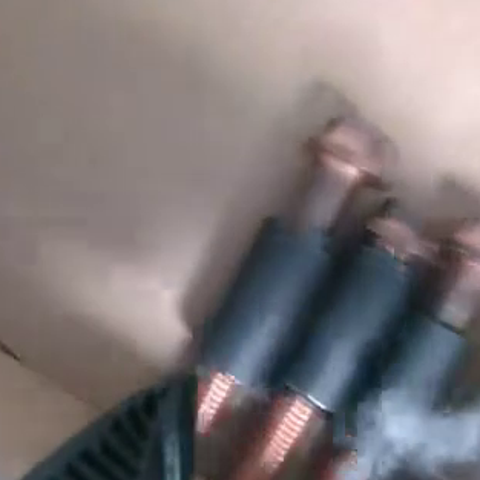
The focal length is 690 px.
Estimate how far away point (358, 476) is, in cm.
16.1
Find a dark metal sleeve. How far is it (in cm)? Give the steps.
Position in the image: (256, 325)
Edge pixels: (232, 375), (298, 230)
Size in the image = sqrt((298 - 232)^2 + (375 - 230)^2) = 159 px
Real size: about 3.6 cm
Distance from the camera = focal length * real size / size in the image = 690 * 3.6 / 159 = 15.6 cm
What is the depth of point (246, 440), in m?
0.163
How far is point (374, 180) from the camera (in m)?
0.160
